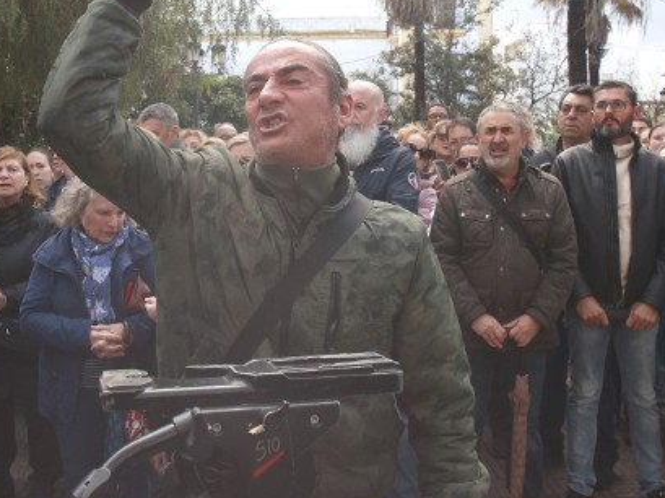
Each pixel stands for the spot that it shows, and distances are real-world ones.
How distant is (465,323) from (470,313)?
64 mm

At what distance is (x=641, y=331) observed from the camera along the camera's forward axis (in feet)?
15.0

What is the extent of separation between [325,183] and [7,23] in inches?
289

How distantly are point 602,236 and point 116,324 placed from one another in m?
2.63

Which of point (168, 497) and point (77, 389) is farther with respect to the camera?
point (77, 389)

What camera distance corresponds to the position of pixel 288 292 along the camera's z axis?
6.26 feet

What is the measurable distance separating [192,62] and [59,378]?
1008 cm

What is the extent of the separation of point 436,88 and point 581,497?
88.2 ft

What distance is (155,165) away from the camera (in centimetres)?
190

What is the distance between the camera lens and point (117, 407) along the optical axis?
1347mm

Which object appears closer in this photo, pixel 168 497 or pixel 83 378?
pixel 168 497

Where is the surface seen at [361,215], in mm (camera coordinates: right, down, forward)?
(71, -81, 2032)

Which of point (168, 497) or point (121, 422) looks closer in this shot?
point (168, 497)

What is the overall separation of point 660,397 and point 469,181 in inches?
108

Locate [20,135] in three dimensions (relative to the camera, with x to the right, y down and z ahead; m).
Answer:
(-5.03, -1.82, 13.38)

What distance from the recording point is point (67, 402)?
157 inches

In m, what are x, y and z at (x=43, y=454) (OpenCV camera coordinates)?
(-1.65, 1.17, 4.80)

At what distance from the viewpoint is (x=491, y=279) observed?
444 cm

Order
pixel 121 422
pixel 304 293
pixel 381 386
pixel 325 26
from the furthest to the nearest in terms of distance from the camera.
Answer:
1. pixel 325 26
2. pixel 121 422
3. pixel 304 293
4. pixel 381 386

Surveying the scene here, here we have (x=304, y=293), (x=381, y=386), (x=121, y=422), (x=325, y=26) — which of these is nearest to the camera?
(x=381, y=386)

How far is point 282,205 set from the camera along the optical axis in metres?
2.00

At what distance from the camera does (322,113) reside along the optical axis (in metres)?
2.01

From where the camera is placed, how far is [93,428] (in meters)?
4.01
